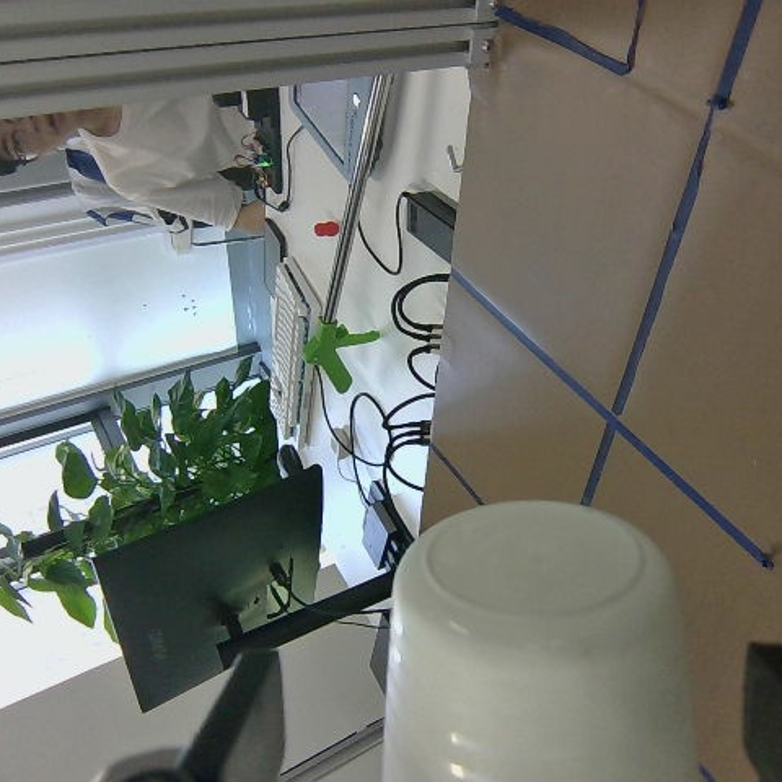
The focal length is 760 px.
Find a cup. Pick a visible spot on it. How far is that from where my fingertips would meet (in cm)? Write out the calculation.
Where the fingertips would meet: at (508, 663), depth ≈ 16.0 cm
Cup: at (525, 636), depth ≈ 13.4 cm
Ahead = object depth - fingertip depth = 13.4 - 16.0 = -2.6 cm
Right of the fingertips ≈ 0.1 cm
Down from the fingertips ≈ -1.4 cm
Total distance = sqrt(ahead^2 + right^2 + down^2) = sqrt((-2.6)^2 + 0.1^2 + (-1.4)^2) = 3.0 cm
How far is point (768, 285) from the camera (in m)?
0.45
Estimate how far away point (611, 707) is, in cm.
13.4
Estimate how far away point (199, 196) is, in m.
1.60
